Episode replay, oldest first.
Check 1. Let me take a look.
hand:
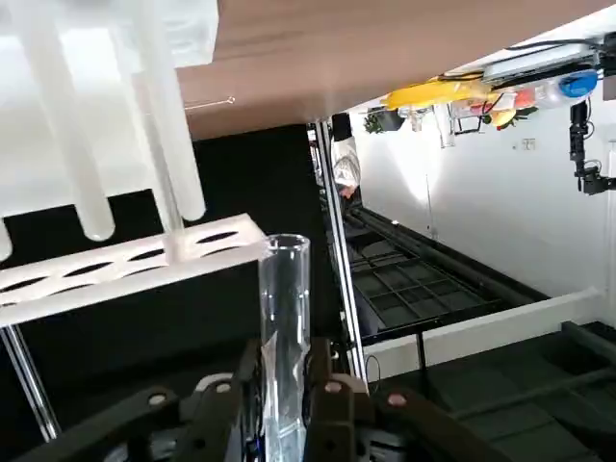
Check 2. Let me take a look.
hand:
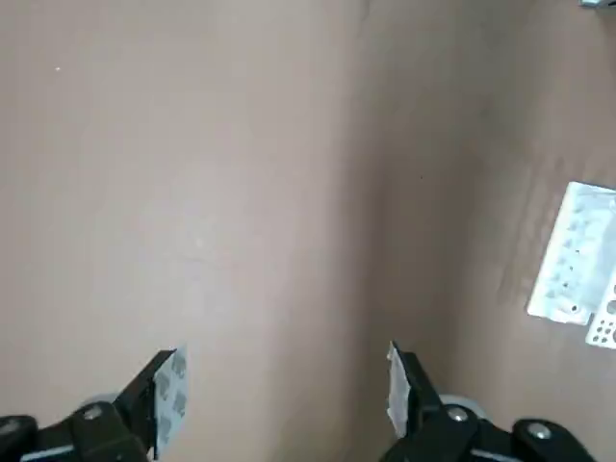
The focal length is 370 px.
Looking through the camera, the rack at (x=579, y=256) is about 23.3 in away.
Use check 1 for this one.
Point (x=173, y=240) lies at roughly 5.9 in from the camera.
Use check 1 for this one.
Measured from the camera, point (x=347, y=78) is 15.7 in away.
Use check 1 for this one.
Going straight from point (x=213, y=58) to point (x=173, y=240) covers 5.0 in.
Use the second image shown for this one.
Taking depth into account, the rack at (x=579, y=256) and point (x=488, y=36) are 14.5 in apart.
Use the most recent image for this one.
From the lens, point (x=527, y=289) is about 23.6 in away.
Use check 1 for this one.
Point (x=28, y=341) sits 49.2 in from the camera.
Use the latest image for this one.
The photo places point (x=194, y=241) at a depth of 22.2 in.
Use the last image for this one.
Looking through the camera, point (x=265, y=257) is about 22.6 in away.
